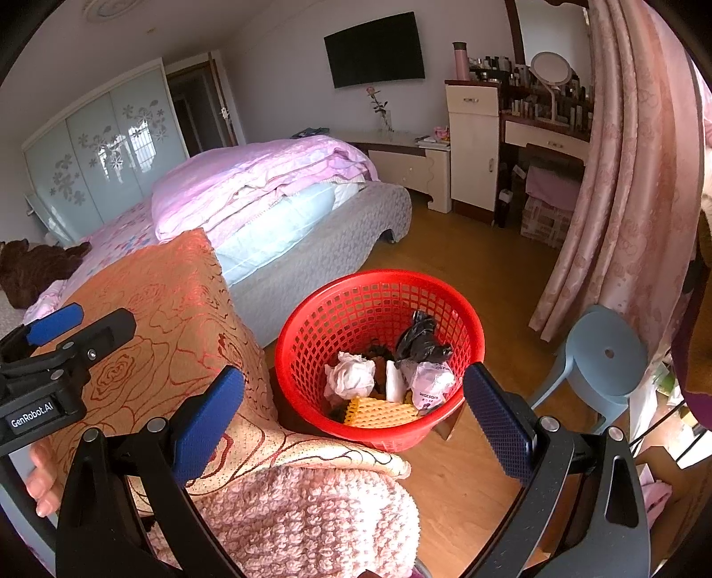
Between the red trash basket and the point at (397, 178), which is further from where the shot was taken? the point at (397, 178)
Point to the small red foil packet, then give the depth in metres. The camera can't see the small red foil packet from here.
Please tell me whether the point at (303, 197) or the point at (397, 503) is farther from the camera. the point at (303, 197)
